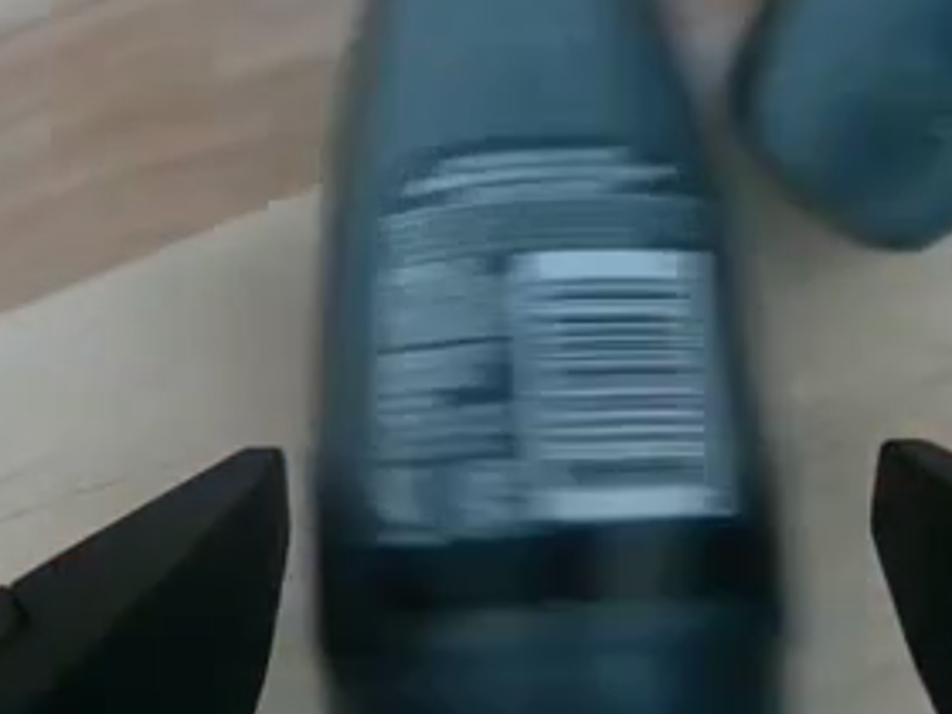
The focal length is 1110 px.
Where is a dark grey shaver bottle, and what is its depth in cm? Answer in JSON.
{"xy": [542, 501], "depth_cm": 8.9}
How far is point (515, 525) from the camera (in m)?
0.089
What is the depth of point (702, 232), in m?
0.096
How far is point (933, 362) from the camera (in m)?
0.123
